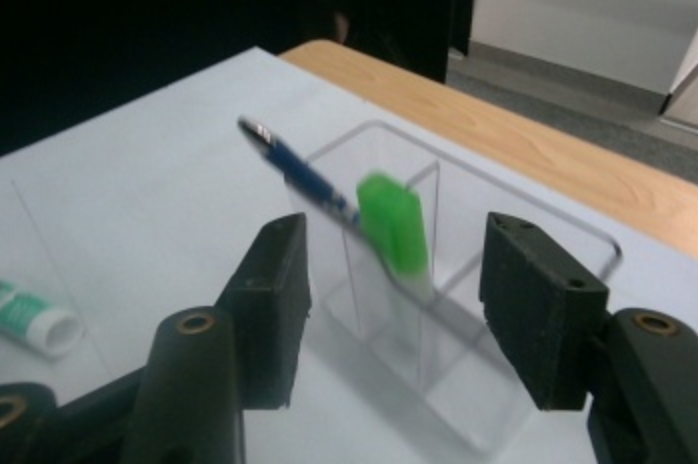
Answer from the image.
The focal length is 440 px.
the bright green cap located at <389, 203> end-to-end length (millimeters): 38
the pen located at <303, 179> depth (from camera) (millimeters): 191
grip width for the bright green cap located at <389, 203> (millimeters): 23
